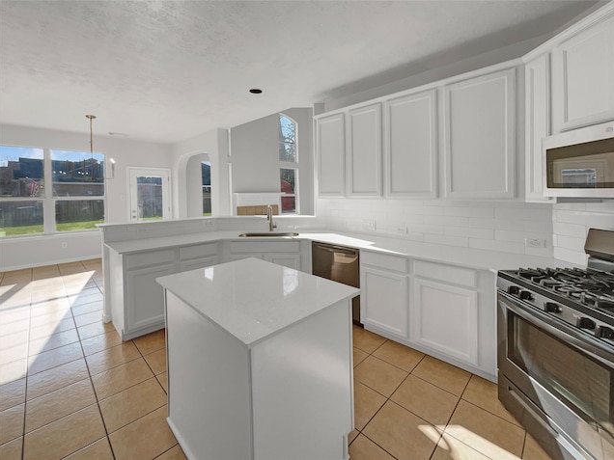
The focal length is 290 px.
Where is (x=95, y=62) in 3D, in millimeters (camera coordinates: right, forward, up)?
(-1987, 2754, 1575)

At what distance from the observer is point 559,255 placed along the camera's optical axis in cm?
218

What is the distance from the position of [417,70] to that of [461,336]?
254cm

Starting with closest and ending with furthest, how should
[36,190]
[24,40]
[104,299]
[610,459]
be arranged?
[610,459] → [24,40] → [104,299] → [36,190]

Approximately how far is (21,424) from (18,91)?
12.2 feet

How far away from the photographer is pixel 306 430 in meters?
1.26

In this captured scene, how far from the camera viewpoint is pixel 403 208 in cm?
318

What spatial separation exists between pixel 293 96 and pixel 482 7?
2197 mm

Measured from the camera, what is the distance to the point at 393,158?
9.43ft

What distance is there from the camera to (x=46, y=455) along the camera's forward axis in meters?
1.57

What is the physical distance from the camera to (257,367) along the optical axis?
1057mm

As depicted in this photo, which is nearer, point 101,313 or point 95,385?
point 95,385

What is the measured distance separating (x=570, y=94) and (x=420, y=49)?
4.21ft

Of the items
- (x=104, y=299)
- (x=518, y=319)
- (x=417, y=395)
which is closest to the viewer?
(x=518, y=319)

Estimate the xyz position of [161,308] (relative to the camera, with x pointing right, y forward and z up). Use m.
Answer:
(-1.48, 3.00, -0.80)

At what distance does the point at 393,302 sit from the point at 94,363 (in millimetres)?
2592

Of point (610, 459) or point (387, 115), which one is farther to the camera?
point (387, 115)

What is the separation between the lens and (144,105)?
13.4 feet

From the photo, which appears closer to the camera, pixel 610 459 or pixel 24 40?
pixel 610 459

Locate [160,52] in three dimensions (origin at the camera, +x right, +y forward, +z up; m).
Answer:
(-1.28, 2.58, 1.56)

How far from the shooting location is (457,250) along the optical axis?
2.60 meters

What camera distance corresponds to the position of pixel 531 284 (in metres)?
1.58

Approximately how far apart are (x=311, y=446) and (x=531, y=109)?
2.42m
